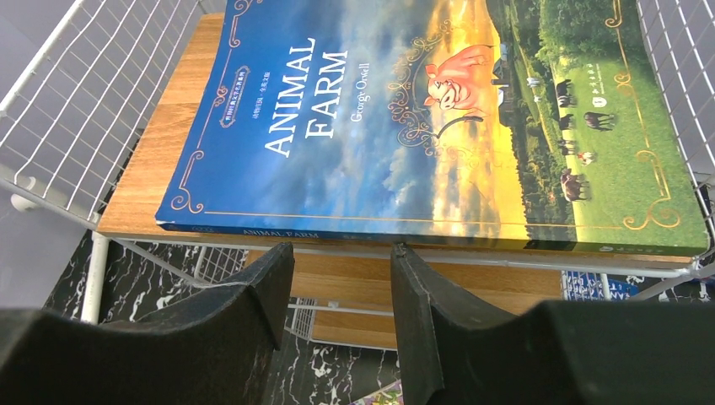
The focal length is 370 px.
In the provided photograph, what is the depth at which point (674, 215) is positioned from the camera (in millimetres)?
123

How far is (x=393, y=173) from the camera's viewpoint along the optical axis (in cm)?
15.0

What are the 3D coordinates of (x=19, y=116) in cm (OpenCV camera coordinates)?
(-15.7, -4.2, 16.8)

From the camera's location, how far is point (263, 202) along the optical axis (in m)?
0.157

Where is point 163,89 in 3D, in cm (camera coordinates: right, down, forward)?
(-13.6, -8.2, 25.4)

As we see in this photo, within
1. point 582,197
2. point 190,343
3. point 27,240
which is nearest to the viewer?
point 190,343

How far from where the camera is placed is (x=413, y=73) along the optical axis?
172 mm

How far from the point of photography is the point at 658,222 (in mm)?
123

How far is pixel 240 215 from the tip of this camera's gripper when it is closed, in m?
0.045

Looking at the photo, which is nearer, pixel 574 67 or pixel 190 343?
pixel 190 343

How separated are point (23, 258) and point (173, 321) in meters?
0.846

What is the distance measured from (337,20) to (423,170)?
4.09 inches

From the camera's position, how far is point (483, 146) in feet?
0.485

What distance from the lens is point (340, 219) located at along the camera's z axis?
14.6 centimetres

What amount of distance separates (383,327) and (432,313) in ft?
1.619

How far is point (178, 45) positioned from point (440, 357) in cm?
28.8

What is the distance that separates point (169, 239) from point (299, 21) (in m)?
0.136

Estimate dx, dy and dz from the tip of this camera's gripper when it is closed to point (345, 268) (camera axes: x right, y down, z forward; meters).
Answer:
(-0.004, 0.041, 0.193)

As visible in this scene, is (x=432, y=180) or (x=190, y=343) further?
(x=432, y=180)

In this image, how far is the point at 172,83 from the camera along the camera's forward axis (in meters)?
0.251

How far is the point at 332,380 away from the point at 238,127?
1.522 feet

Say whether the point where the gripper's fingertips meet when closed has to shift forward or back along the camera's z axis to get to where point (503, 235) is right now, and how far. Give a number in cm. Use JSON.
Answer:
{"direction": "back", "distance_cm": 1.9}

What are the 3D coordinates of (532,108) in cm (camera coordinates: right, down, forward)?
(7.3, -4.1, 15.2)

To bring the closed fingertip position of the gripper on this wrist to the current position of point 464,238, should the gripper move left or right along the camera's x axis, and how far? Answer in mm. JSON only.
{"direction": "right", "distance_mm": 46}

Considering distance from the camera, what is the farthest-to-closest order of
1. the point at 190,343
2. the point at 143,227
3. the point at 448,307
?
the point at 143,227, the point at 448,307, the point at 190,343

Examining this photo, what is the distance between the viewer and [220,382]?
0.224 ft
